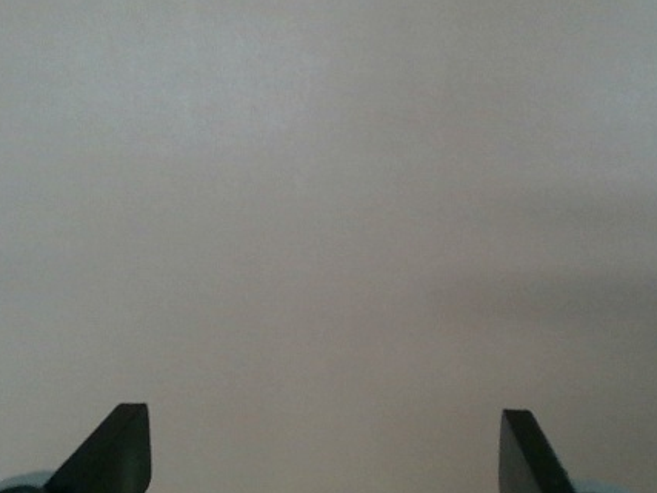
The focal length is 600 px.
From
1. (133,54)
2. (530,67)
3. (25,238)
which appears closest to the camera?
(530,67)

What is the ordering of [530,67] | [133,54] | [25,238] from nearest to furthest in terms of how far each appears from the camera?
[530,67] < [133,54] < [25,238]

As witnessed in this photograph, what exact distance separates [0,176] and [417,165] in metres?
0.45

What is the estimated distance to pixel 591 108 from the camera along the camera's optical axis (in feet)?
1.91

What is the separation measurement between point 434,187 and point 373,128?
88mm

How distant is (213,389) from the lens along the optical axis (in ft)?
2.24

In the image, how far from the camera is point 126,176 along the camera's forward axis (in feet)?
2.12

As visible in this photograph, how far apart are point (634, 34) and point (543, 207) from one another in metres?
0.19

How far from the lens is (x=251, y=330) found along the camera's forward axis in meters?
0.67

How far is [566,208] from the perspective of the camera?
604mm

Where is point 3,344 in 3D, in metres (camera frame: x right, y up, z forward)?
(-0.366, -0.110, 0.700)

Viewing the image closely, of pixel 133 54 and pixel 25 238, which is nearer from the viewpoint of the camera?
pixel 133 54

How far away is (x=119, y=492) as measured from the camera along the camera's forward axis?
5.46 inches

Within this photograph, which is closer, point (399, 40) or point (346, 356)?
point (399, 40)

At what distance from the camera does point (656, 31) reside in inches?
22.10

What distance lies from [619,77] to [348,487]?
530mm

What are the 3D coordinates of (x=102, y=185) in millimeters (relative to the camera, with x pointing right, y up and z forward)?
(-242, 66, 652)

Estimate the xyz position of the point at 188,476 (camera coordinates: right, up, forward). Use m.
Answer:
(-0.160, -0.263, 0.708)

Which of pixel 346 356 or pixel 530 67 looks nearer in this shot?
pixel 530 67

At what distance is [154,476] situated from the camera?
2.338 feet

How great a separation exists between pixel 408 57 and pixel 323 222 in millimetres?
191

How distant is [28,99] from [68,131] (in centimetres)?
5.4

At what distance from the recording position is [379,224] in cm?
62.8
